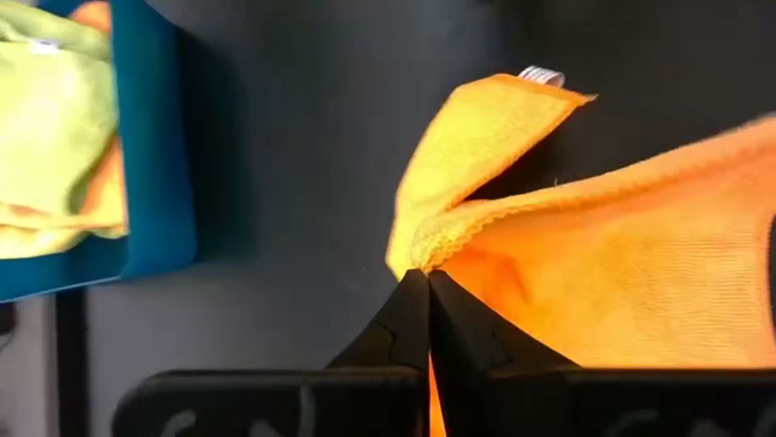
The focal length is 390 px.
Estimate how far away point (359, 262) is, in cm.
28.0
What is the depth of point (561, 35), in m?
0.242
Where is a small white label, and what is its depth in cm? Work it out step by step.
Pixel: (542, 77)
Edge pixels: (522, 70), (564, 81)
Span in the image = sqrt((564 - 522)**2 + (81 - 70)**2) = 43 px
Physical span ~ 2.6 cm
Depth = focal length * physical span / span in the image = 390 * 2.6 / 43 = 23.6 cm
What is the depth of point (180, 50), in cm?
36.7
